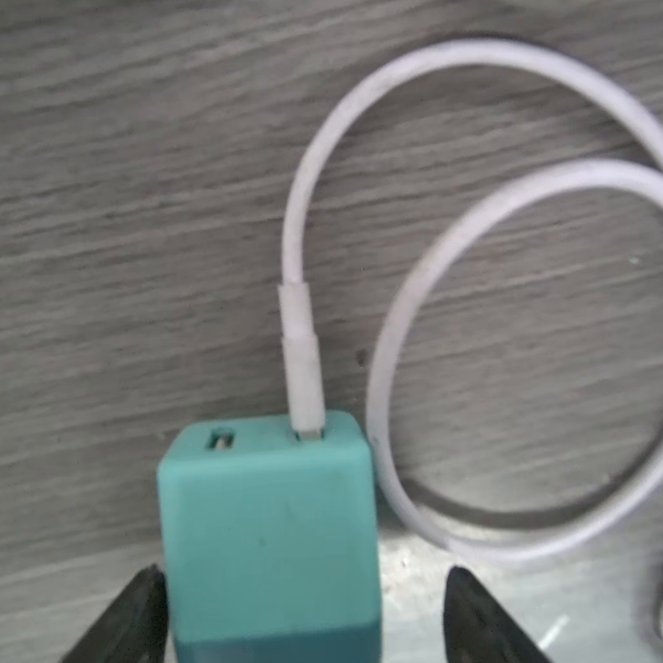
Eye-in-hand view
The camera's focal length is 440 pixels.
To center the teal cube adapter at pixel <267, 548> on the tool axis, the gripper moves 5 mm to the left and 27 mm up.
